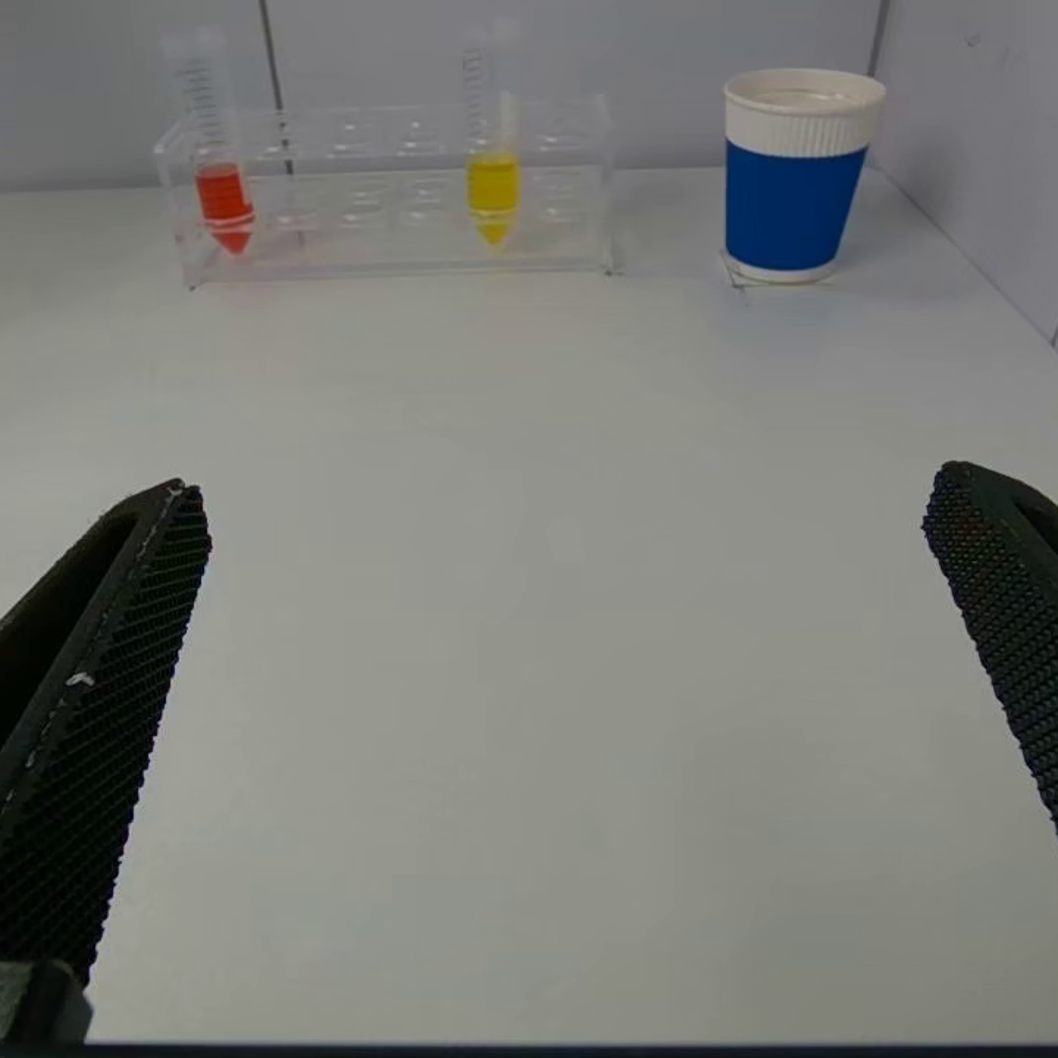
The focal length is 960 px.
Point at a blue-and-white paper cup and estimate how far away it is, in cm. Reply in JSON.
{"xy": [803, 112], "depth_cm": 44.0}
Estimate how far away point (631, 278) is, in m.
0.514
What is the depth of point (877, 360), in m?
0.435
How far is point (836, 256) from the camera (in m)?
0.503
